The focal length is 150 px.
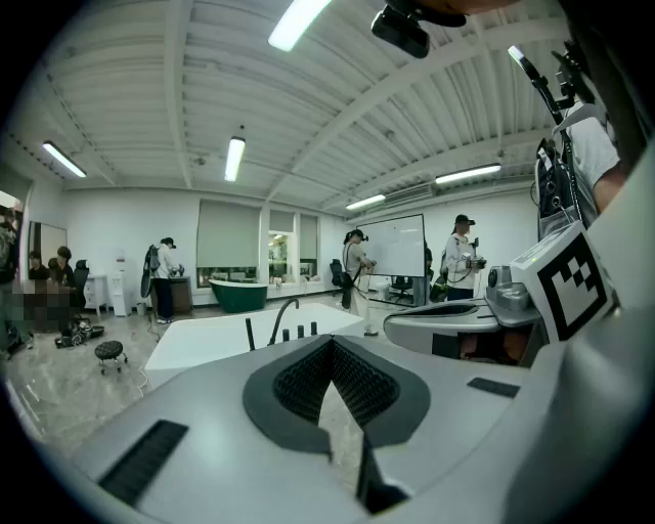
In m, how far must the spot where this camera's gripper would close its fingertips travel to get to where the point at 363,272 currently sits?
1.952

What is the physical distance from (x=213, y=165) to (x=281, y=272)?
3134mm

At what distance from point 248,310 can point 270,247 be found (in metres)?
1.824

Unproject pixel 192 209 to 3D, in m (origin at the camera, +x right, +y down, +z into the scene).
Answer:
(-3.166, -1.184, 2.807)

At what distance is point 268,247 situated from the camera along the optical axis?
4.030 m

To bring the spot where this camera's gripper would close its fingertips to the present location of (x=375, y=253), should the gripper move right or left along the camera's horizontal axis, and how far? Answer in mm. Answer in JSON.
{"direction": "right", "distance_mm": 771}

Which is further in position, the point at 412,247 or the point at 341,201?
the point at 341,201

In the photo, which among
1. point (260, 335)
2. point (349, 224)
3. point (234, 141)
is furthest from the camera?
point (349, 224)

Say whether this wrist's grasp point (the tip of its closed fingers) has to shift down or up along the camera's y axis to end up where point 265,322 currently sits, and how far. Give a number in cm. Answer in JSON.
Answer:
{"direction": "down", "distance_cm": 52.0}

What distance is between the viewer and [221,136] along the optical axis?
1.623 m

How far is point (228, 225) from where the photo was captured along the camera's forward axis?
3417 millimetres

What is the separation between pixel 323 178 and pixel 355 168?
774 millimetres

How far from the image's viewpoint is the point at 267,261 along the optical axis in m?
4.012

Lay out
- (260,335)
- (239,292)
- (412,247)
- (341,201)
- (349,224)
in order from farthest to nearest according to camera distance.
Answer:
1. (349,224)
2. (341,201)
3. (239,292)
4. (412,247)
5. (260,335)

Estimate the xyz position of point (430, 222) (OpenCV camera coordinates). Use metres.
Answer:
(2.803, -1.046, 3.793)

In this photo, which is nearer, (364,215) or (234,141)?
(234,141)

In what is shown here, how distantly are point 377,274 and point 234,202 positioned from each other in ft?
12.290

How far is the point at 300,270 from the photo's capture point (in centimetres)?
472.3

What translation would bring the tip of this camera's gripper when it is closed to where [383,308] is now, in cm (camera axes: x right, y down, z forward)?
(122.2, 105.4, 322.9)

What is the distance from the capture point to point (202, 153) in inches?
70.61

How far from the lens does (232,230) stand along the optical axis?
348.9 centimetres

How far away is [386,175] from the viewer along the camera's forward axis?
2953 millimetres

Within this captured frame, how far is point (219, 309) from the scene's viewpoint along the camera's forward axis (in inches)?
114.79

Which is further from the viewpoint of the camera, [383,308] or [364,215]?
[364,215]

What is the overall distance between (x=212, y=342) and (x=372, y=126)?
2.923 metres

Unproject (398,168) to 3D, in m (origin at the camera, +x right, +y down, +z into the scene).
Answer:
(1.399, -1.861, 2.708)

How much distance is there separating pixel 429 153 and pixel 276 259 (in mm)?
4296
